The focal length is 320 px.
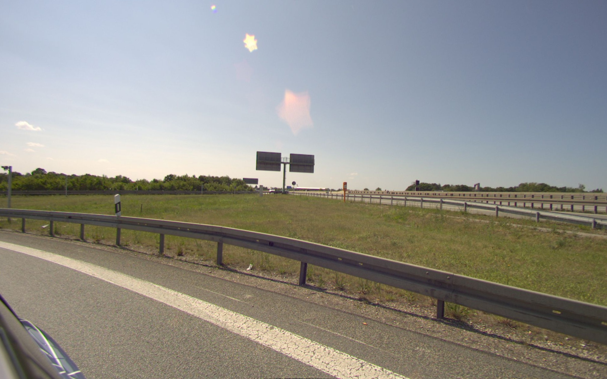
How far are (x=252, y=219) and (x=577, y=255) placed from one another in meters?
11.3

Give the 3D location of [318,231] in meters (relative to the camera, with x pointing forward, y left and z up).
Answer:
(9.90, -0.62, -1.33)

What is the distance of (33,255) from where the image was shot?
23.4 ft

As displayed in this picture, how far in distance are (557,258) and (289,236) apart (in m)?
6.13

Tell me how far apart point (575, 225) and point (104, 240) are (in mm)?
14827

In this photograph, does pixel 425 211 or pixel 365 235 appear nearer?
pixel 365 235

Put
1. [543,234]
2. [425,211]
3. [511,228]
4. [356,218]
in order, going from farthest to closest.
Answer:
[425,211] → [356,218] → [511,228] → [543,234]

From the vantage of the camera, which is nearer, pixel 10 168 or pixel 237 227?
pixel 237 227

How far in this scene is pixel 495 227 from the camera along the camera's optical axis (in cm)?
1120

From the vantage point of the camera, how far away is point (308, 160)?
75071 millimetres

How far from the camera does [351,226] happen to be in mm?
11354

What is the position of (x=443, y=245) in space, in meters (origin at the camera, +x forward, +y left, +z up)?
(7.48, -3.43, -1.31)

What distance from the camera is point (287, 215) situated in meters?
16.5

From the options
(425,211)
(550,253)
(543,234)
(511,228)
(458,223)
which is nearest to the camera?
(550,253)

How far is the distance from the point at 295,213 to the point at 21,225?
12.7 metres

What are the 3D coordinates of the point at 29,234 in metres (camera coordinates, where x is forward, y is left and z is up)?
(10.48, 8.94, -1.50)

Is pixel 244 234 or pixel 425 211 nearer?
pixel 244 234

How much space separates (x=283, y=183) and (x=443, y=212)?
57818 millimetres

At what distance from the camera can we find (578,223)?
36.5ft

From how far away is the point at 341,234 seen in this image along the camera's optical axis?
955 cm

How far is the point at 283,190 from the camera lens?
73.2 meters

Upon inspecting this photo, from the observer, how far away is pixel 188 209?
20655 mm

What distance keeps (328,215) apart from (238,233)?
7.54m
